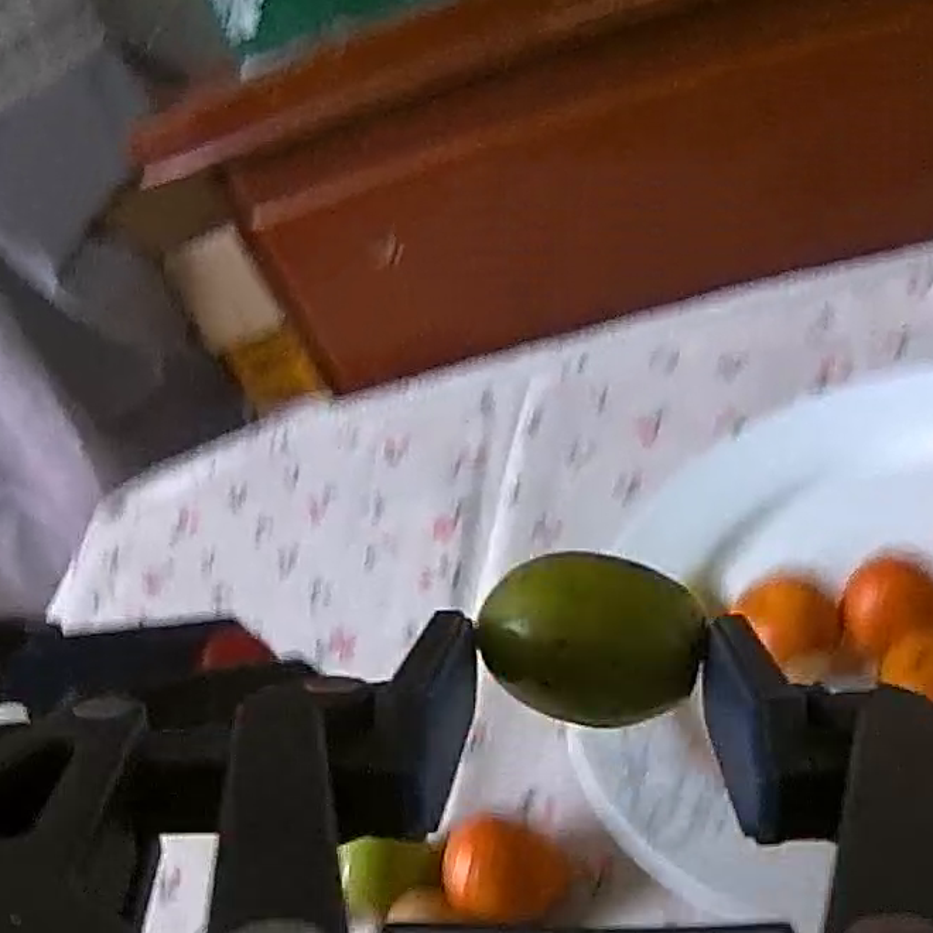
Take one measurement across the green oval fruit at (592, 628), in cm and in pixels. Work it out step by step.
Physical span ≈ 2.4 cm
Opposite edges: (561, 722), (616, 557)
Apparent span = √((616 - 561)² + (722 - 557)²) = 174 px
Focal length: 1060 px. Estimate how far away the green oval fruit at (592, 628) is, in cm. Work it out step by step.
Distance = focal length × physical span / apparent span = 1060 × 2.4 / 174 = 14.6 cm
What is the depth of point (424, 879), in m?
0.263
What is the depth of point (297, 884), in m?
0.064
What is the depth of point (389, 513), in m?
0.432
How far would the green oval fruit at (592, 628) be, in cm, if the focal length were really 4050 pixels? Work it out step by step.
Distance = focal length × physical span / apparent span = 4050 × 2.4 / 174 = 55.9 cm
